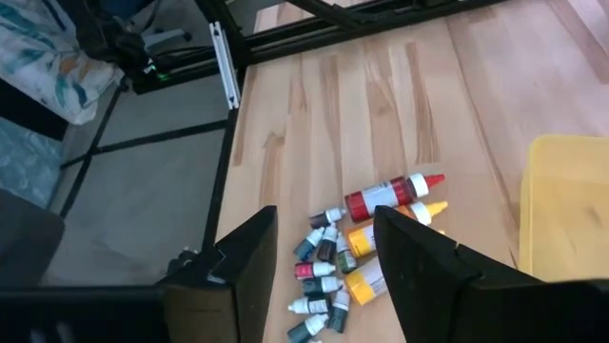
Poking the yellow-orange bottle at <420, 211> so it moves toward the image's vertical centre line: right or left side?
right
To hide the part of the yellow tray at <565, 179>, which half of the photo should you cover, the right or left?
right
